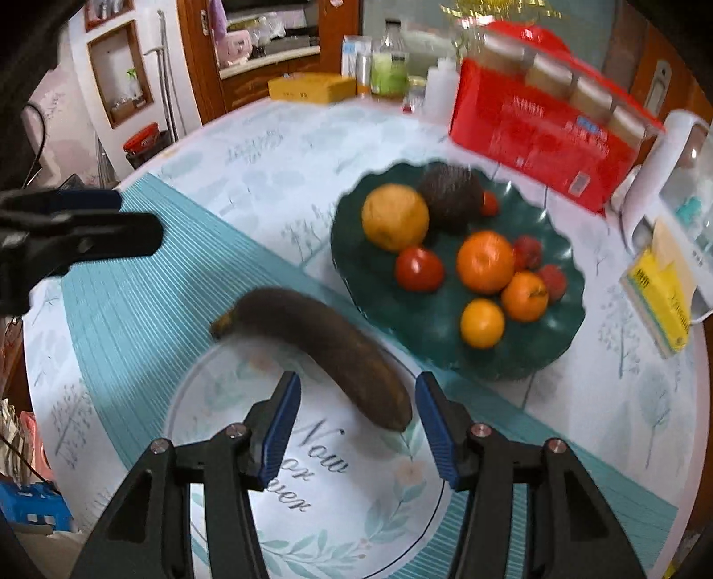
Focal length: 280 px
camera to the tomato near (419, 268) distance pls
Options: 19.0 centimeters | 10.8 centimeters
19.0 centimeters
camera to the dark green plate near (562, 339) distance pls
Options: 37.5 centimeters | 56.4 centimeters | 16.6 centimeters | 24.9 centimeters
16.6 centimeters
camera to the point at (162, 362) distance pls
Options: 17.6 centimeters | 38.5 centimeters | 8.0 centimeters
17.6 centimeters
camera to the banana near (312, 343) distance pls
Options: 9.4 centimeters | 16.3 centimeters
16.3 centimeters
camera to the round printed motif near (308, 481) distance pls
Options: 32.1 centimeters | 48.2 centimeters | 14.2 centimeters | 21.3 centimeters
14.2 centimeters
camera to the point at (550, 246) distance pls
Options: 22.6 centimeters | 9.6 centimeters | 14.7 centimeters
22.6 centimeters
